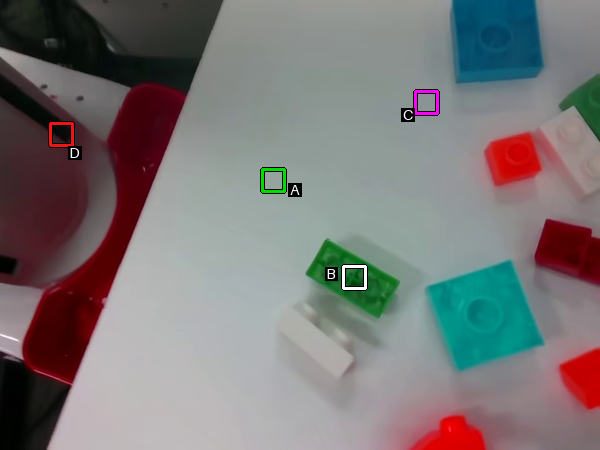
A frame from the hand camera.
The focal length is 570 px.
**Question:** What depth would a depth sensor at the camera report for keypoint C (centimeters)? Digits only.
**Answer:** 22.8

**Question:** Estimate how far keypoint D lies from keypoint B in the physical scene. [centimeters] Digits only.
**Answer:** 48.8

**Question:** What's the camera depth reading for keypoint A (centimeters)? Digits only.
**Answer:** 22.6

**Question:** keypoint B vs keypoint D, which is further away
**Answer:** keypoint D

